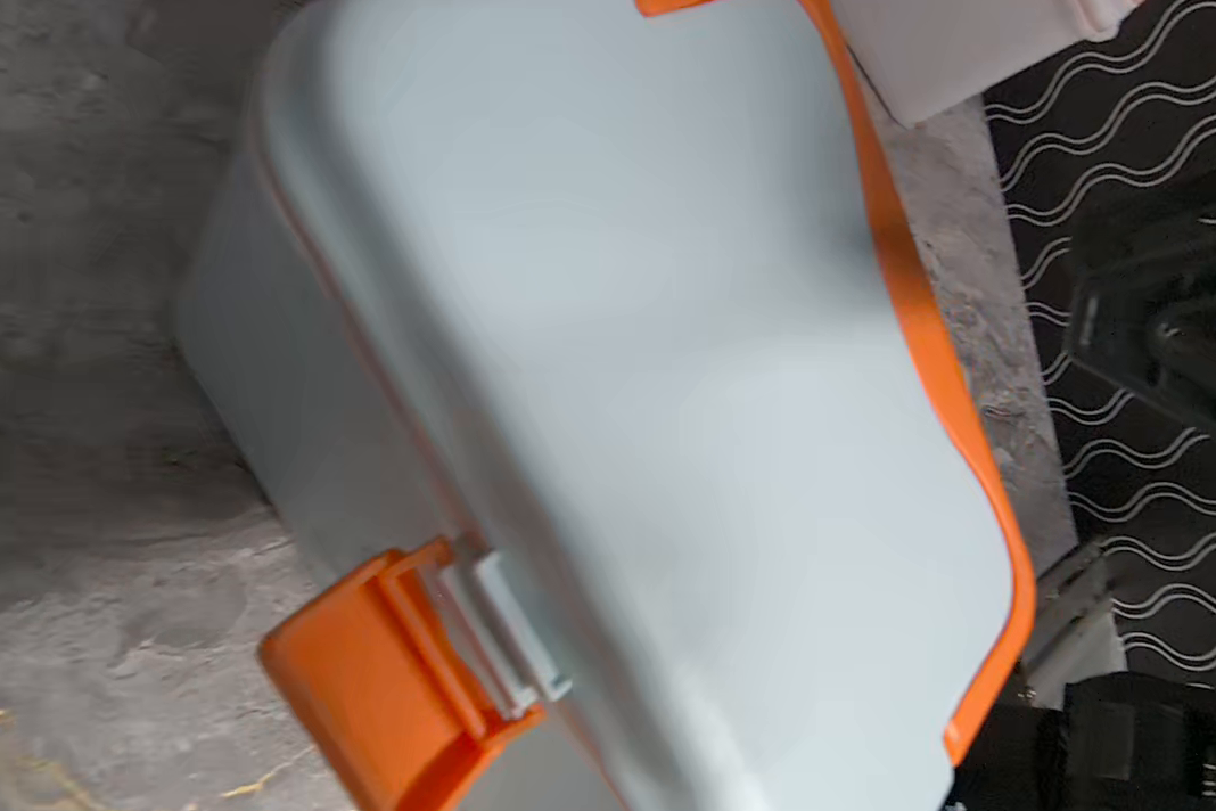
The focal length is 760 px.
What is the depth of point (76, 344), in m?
0.213
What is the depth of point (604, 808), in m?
0.171
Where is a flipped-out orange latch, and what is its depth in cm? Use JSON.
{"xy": [401, 719], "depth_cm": 14.8}
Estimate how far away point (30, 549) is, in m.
0.202
